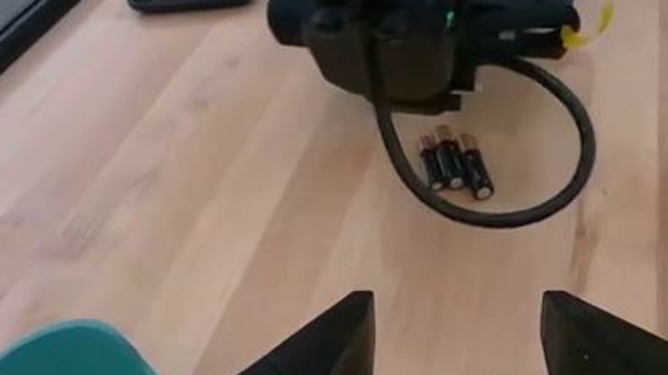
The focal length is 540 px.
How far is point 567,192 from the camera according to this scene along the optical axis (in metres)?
0.320

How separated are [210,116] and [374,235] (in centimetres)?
17.5

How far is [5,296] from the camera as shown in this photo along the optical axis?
35.1 centimetres

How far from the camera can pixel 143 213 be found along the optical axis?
376 millimetres

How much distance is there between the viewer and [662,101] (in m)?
0.358

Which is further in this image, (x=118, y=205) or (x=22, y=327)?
(x=118, y=205)

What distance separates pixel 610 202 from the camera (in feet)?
1.024

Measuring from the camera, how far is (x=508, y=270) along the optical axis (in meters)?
0.296

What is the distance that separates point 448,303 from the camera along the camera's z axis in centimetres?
29.0

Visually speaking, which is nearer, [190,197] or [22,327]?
[22,327]

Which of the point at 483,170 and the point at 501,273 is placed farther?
the point at 483,170

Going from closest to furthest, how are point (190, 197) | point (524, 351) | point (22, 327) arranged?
point (524, 351) → point (22, 327) → point (190, 197)

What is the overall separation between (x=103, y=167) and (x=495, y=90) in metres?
0.292

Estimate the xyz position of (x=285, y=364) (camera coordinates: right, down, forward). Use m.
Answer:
(-0.007, 0.024, 0.073)

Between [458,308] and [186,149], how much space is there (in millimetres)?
234

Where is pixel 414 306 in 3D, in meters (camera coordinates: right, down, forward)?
(0.045, 0.067, 0.293)

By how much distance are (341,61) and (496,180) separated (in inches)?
6.24

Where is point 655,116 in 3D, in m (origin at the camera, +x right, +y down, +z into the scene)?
(0.224, -0.051, 0.350)

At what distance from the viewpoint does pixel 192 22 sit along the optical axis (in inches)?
20.53

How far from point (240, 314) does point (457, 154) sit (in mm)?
168

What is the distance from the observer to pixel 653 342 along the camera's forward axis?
2.88 inches

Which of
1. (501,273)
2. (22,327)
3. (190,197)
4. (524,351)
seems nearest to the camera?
(524,351)

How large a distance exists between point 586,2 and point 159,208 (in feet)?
1.251
